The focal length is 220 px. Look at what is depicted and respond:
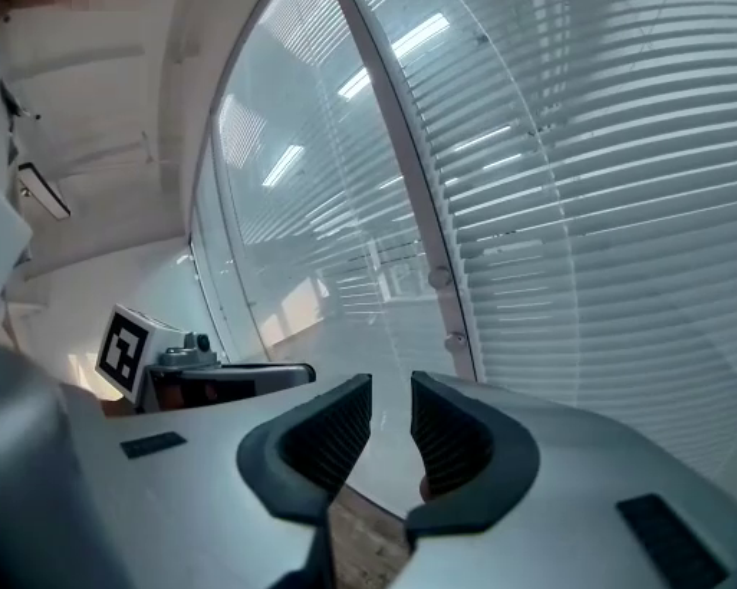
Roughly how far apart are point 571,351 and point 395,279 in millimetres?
307

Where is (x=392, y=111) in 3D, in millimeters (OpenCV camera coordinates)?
(34, -292, 275)

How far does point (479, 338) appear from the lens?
320 millimetres

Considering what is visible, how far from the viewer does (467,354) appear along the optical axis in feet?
1.105

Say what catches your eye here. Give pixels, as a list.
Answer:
- slats [621, 160]

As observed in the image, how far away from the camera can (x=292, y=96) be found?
1.398ft

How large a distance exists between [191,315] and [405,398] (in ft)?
13.596

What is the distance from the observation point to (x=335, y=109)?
13.93 inches

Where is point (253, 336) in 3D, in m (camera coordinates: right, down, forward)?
(-0.713, 0.272, 1.292)

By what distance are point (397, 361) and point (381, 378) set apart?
9.0cm

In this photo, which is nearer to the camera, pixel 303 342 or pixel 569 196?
pixel 569 196

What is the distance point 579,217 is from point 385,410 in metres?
0.592

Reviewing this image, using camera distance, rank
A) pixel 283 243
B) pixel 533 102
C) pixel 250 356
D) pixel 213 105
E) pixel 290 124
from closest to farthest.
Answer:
1. pixel 533 102
2. pixel 290 124
3. pixel 283 243
4. pixel 213 105
5. pixel 250 356

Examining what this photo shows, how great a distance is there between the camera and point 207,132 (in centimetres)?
105.9

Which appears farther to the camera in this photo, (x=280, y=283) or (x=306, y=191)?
(x=280, y=283)

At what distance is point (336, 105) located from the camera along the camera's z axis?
1.143 ft

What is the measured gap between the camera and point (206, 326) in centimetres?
338.1

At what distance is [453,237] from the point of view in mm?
298
